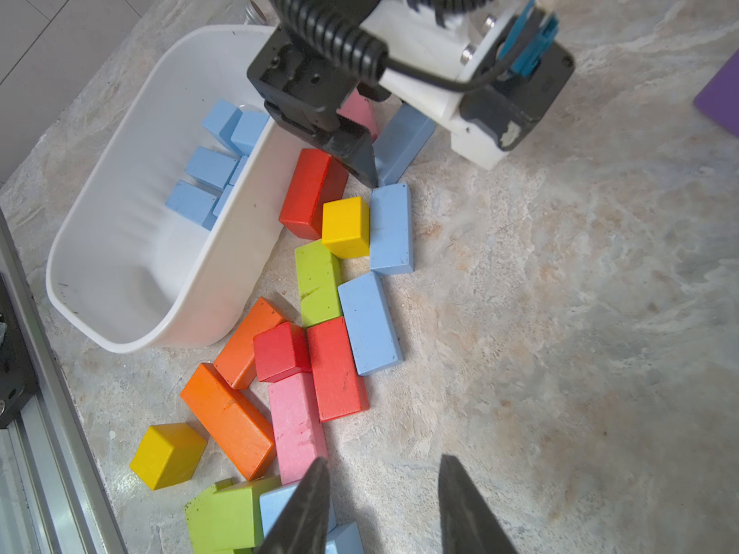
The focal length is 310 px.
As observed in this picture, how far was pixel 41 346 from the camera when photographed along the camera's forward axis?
35.0 cm

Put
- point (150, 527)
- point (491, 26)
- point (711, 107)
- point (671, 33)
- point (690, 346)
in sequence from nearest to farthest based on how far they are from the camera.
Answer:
1. point (491, 26)
2. point (690, 346)
3. point (711, 107)
4. point (671, 33)
5. point (150, 527)

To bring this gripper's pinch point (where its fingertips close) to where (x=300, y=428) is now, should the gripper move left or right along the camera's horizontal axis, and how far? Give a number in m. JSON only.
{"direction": "left", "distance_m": 0.050}

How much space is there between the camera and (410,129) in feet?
0.80

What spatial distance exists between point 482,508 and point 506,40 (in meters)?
0.15

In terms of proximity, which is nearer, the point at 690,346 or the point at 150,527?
the point at 690,346

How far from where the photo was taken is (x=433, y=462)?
0.595 ft

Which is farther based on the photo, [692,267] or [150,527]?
[150,527]

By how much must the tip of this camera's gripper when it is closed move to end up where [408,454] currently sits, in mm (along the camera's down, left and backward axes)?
(48, -19, -95)

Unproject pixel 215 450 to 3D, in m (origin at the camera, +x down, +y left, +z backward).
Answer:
(0.124, 0.117, -0.237)

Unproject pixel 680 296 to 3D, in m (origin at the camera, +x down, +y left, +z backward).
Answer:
(0.010, -0.173, -0.163)

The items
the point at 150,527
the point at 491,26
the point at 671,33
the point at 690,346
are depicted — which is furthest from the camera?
the point at 150,527

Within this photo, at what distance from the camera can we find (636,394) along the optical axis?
0.514ft

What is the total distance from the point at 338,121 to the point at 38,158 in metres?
0.57

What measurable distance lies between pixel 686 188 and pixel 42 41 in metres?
0.81

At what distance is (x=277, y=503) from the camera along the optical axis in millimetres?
177

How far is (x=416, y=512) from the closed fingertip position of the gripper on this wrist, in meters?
0.12

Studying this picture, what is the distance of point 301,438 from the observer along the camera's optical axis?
19.9 centimetres

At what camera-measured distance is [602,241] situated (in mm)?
186

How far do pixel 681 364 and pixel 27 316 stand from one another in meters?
0.60

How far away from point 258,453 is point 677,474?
237 mm

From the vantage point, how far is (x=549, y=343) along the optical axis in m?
0.18

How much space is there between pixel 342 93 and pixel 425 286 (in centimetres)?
12.1

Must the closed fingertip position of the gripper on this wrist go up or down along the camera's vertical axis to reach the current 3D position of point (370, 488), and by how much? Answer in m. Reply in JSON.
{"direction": "down", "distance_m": 0.069}

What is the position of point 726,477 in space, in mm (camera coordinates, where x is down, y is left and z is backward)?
(88, -170, -135)

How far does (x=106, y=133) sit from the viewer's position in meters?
0.45

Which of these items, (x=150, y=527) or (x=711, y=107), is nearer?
(x=711, y=107)
